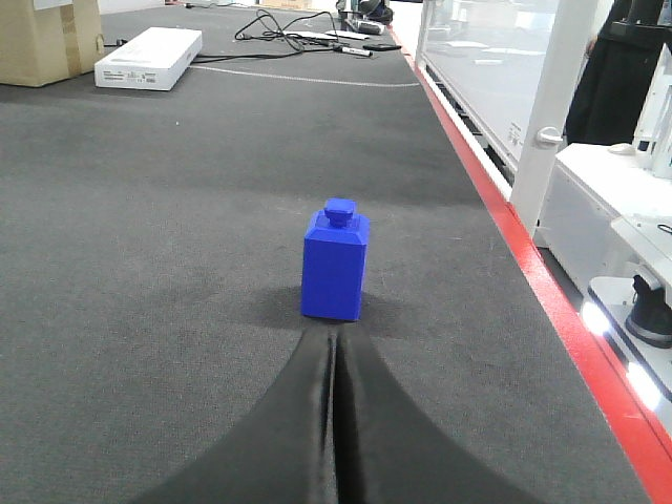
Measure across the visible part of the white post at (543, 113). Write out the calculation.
Actual size ≈ 3.9 cm
Edge pixels: (531, 110), (565, 119)
Size in the image = √((565 − 531)² + (119 − 110)²) = 35 px
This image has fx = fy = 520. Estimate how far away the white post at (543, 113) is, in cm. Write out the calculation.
Depth = focal length × actual size ÷ size in the image = 520 × 3.9 ÷ 35 = 57.9 cm
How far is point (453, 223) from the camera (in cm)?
58.2
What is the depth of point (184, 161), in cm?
69.6
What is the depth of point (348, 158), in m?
0.76
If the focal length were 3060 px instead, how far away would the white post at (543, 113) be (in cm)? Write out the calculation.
Depth = focal length × actual size ÷ size in the image = 3060 × 3.9 ÷ 35 = 341.0 cm
